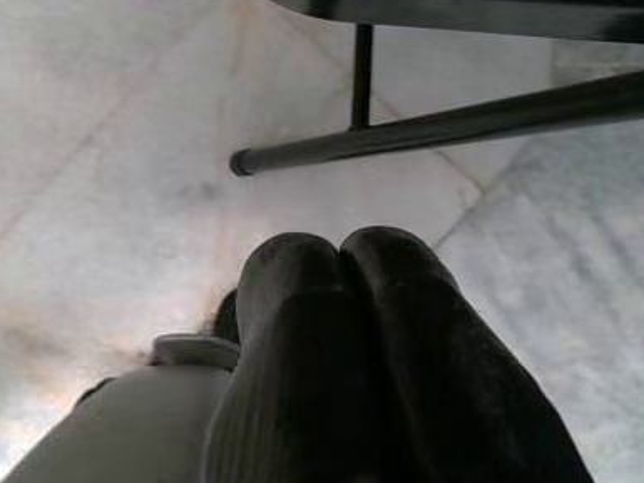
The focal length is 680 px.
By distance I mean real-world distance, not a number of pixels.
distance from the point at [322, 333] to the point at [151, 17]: 59.6 centimeters
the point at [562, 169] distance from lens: 64.8 centimeters
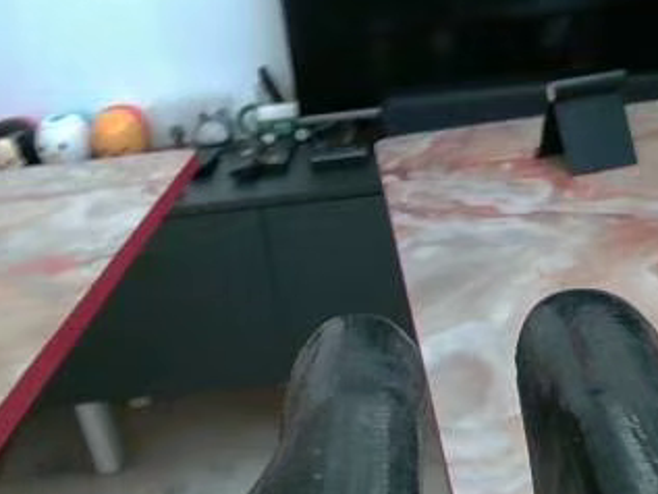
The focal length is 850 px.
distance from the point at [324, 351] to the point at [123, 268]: 60.2 centimeters
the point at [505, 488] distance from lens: 32.3 centimeters
